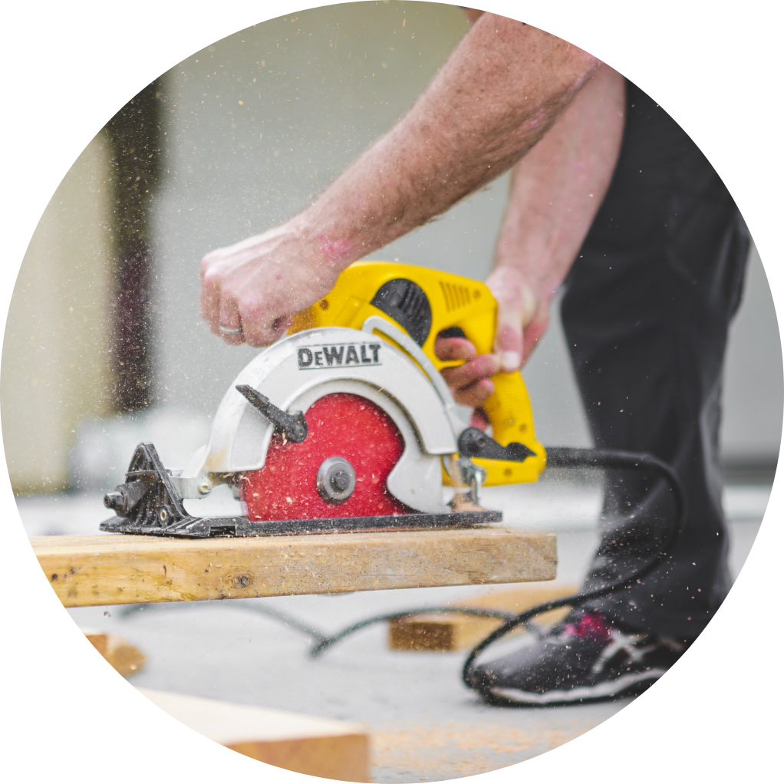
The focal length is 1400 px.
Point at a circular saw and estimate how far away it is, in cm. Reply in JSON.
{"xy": [348, 422], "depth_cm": 112.3}
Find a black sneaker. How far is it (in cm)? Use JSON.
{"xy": [576, 665], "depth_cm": 129.3}
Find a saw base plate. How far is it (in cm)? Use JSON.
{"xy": [301, 527], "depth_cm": 109.4}
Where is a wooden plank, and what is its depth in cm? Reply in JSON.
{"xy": [284, 565], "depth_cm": 104.1}
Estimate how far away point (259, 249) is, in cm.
113.9
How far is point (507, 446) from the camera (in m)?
1.23
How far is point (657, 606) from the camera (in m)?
1.29
